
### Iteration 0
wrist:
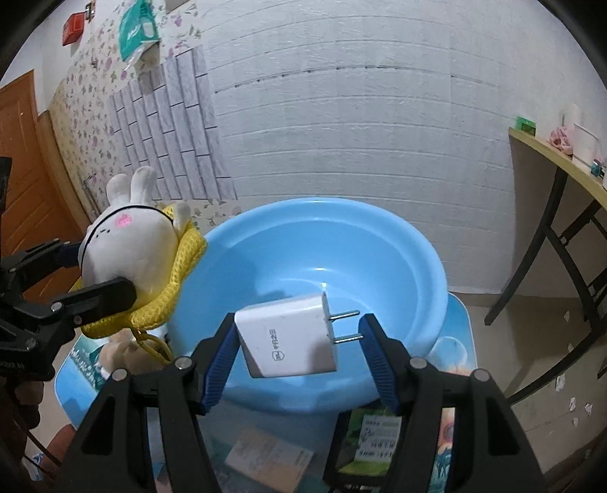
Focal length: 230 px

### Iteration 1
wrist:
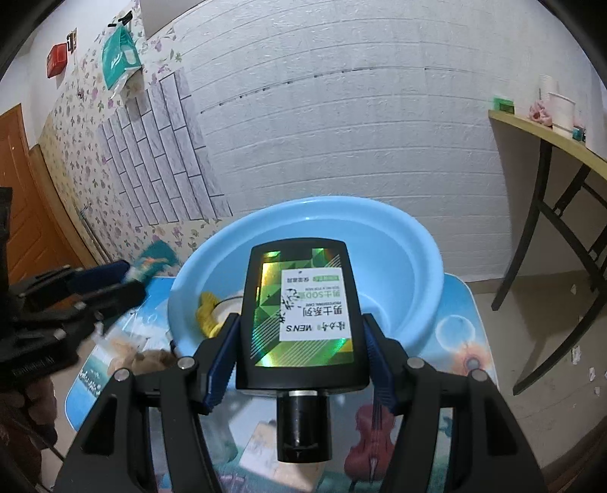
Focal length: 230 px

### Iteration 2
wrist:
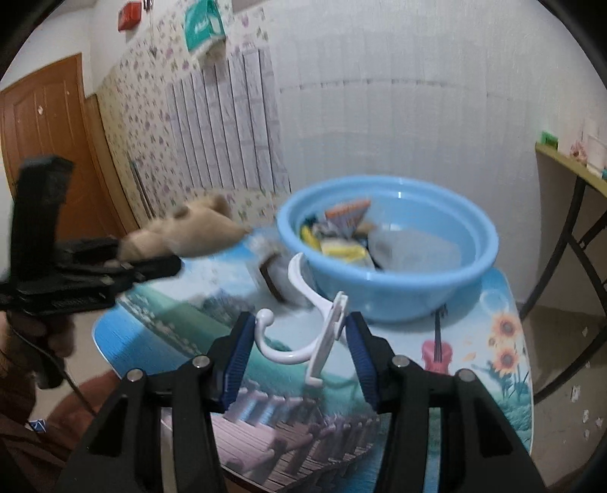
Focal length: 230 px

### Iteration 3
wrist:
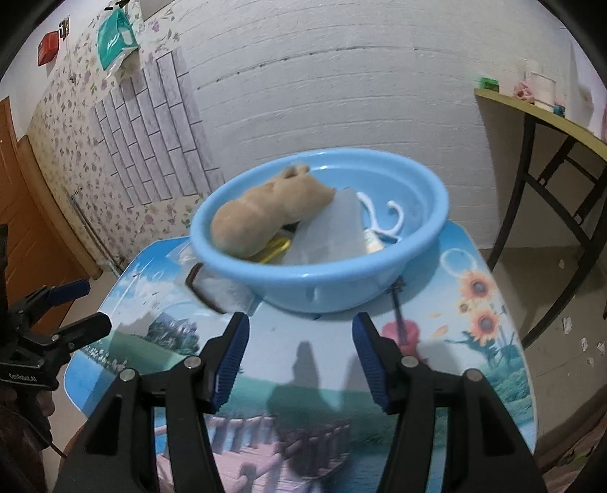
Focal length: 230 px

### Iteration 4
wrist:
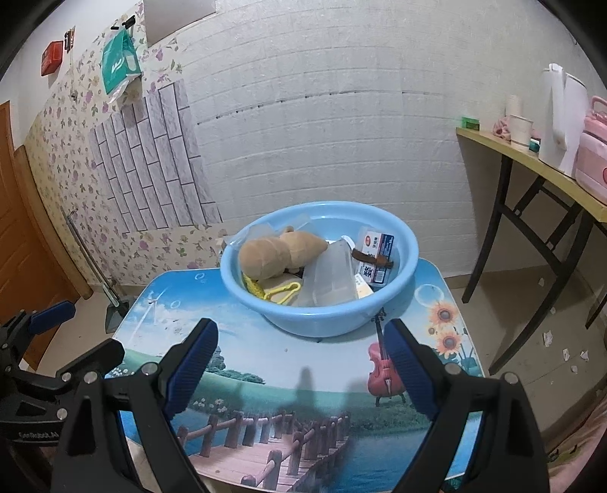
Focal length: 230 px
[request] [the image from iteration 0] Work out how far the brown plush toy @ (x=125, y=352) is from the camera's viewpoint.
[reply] approx. 7.5 in
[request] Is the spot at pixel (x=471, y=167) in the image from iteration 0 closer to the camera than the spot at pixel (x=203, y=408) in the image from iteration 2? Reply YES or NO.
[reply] NO
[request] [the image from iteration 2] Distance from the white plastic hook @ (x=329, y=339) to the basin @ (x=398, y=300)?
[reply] approx. 4.0 in
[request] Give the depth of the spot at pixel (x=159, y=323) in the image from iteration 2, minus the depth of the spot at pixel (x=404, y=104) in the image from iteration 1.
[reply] -8.4 in
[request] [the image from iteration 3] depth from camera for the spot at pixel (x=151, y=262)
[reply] approx. 14.4 in
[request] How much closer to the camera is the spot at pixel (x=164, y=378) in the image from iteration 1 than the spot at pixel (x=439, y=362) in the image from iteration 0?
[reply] 5.3 in
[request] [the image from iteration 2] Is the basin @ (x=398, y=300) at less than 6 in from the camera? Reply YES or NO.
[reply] NO
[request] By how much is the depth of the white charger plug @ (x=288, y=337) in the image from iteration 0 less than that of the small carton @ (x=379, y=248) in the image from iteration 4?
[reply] 7.3 in
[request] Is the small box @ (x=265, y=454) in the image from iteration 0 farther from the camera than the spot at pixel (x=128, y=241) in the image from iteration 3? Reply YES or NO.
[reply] NO
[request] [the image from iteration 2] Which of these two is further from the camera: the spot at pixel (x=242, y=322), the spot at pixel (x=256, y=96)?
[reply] the spot at pixel (x=256, y=96)
